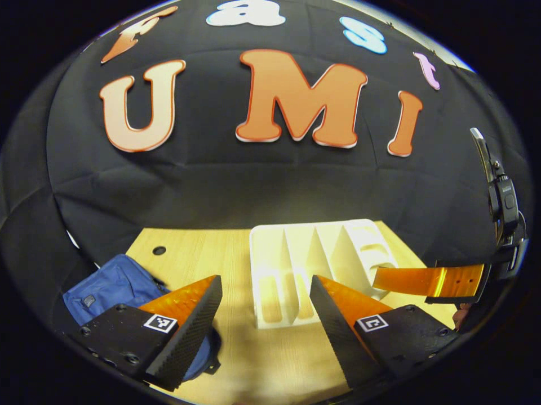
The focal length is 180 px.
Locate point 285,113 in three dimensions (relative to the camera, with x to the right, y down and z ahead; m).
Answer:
(0.043, -0.275, 0.433)

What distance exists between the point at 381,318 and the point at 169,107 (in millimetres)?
585

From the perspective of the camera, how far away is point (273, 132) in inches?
18.31

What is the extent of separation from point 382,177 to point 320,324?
62.5cm

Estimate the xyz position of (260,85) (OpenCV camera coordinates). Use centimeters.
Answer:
(-2.3, -34.4, 37.4)

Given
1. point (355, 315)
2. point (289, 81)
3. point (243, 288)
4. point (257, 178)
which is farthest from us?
point (257, 178)

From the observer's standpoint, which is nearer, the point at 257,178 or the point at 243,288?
the point at 243,288

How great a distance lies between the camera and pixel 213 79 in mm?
347

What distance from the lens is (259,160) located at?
523 mm

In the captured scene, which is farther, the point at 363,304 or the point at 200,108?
the point at 200,108

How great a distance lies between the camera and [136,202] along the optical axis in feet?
1.890

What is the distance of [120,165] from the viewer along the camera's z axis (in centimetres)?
45.9

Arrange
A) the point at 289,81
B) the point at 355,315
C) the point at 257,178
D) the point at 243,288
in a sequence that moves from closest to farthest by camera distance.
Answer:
the point at 355,315 → the point at 289,81 → the point at 243,288 → the point at 257,178

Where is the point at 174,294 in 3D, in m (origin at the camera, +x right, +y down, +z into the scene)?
(-0.065, 0.071, 0.095)

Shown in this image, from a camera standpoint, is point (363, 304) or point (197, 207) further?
point (197, 207)

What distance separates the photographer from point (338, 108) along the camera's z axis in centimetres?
43.4

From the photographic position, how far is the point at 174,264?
0.528 metres

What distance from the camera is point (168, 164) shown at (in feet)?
1.620

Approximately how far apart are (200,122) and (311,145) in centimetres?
33.2

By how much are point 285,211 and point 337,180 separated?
0.233m

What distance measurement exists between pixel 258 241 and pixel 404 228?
0.885m

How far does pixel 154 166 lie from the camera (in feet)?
1.617

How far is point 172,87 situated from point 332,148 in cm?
52.3
